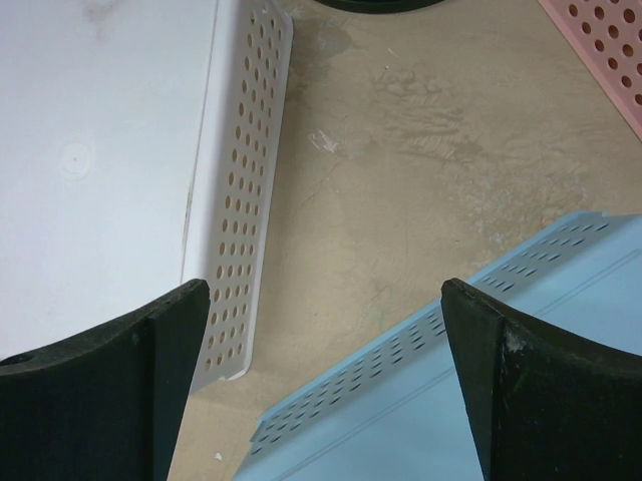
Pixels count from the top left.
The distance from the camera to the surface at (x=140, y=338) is 10 cm.
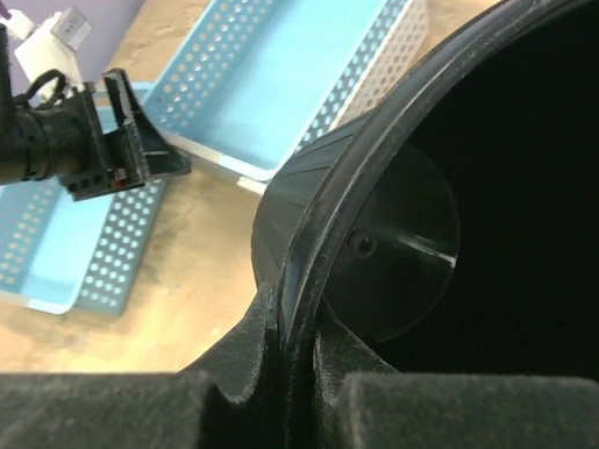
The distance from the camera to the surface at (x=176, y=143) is 48 cm.
